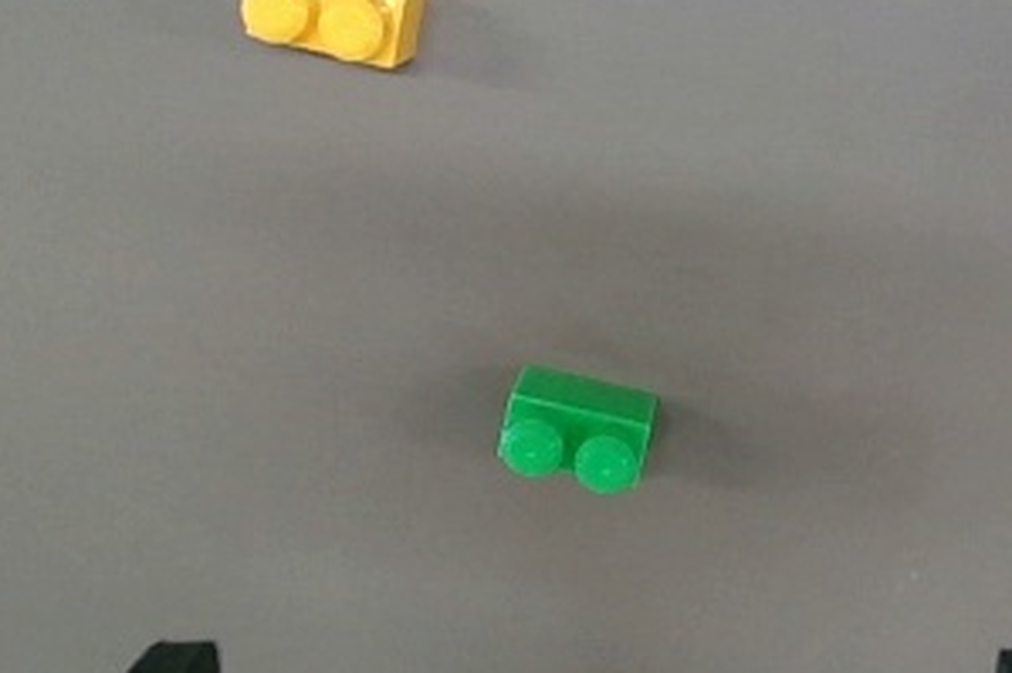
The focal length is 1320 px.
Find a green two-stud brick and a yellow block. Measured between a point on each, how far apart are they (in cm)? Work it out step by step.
Green two-stud brick: at (580, 431), depth ≈ 56.5 cm
Yellow block: at (333, 15), depth ≈ 52.7 cm
Difference across the image ≈ 19.9 cm
Depth difference = 56.5 − 52.7 = 3.8 cm
Straight-line distance = √(difference across the image² + depth difference²) = √(19.9² + 3.8²) = 20.3 cm
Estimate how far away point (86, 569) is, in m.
0.63
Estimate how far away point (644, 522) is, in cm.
61.8
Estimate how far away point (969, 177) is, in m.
0.58
